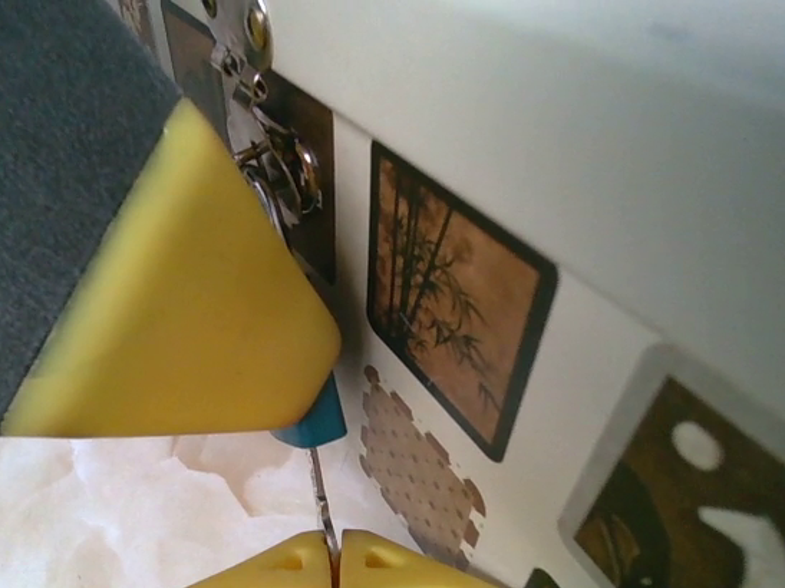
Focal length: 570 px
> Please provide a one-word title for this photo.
Padlock
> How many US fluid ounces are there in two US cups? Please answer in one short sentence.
There are 16 US fluid ounces in two US cups.
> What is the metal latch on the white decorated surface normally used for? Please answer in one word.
Fastening
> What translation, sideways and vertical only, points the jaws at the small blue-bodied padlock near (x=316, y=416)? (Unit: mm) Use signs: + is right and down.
-2, -28
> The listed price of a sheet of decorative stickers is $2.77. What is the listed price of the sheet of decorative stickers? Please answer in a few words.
$2.77 per sheet
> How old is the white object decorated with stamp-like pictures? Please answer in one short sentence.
Its age cannot be determined from the photo.
